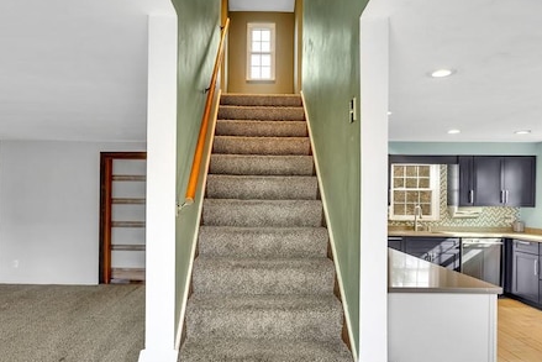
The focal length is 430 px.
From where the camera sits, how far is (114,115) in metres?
4.43

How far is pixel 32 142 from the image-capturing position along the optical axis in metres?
6.21

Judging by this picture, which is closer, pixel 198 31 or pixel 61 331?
pixel 198 31

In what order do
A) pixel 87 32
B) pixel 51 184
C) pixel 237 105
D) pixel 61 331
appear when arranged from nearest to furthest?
1. pixel 87 32
2. pixel 61 331
3. pixel 237 105
4. pixel 51 184

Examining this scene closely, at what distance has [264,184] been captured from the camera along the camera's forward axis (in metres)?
3.59

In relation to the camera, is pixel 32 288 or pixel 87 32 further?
pixel 32 288

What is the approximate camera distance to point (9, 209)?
20.2 ft

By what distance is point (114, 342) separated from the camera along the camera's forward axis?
371 cm

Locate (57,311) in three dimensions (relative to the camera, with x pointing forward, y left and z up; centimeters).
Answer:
(469, 239, -146)

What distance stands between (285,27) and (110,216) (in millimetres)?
4062

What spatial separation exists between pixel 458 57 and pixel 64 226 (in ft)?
18.4

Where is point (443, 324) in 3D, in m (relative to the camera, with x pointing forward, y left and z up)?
(2.33, -0.92, -0.77)

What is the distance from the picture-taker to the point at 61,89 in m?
3.38

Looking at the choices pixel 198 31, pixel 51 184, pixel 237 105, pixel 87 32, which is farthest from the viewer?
pixel 51 184

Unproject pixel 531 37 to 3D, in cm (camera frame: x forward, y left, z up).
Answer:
(231, -133, 73)

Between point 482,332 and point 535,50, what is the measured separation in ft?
5.22

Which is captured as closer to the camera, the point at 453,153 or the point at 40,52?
the point at 40,52

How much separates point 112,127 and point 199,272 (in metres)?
3.10

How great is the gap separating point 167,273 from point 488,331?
174cm

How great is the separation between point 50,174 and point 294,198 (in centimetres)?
432

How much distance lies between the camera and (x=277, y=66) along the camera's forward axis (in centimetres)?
716

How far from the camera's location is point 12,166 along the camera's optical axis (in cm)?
619

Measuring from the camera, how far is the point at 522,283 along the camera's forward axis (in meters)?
5.81
